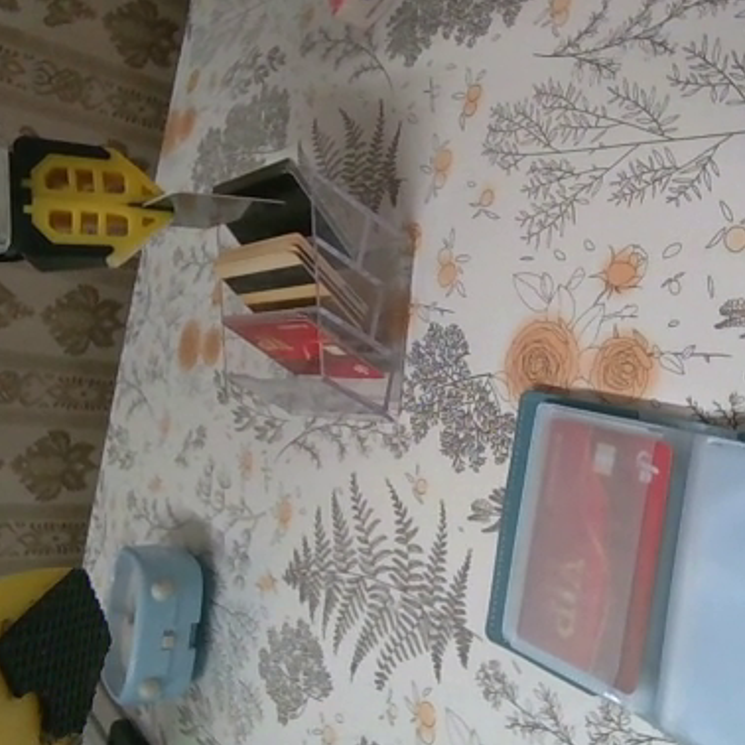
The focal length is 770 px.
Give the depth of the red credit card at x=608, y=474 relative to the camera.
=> 11 inches
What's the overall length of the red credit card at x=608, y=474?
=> 3 inches
